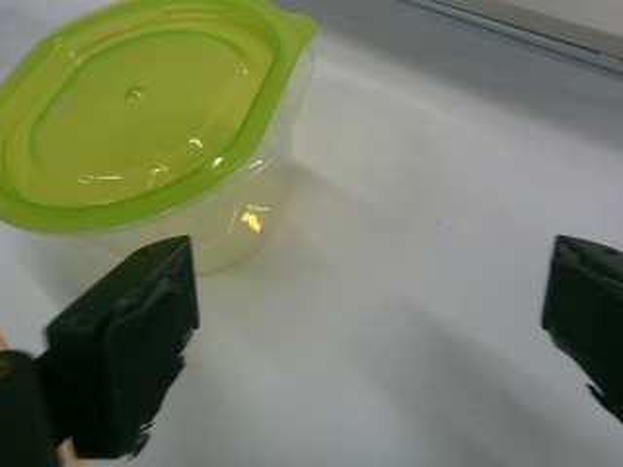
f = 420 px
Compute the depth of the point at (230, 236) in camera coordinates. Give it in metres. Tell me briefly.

About 0.175 m from the camera.

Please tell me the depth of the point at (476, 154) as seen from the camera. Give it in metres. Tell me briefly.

Somewhere near 0.170 m.

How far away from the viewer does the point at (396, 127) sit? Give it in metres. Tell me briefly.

The point at (396, 127) sits about 0.187 m away.

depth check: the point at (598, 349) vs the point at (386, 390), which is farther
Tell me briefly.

The point at (386, 390) is the more distant one.

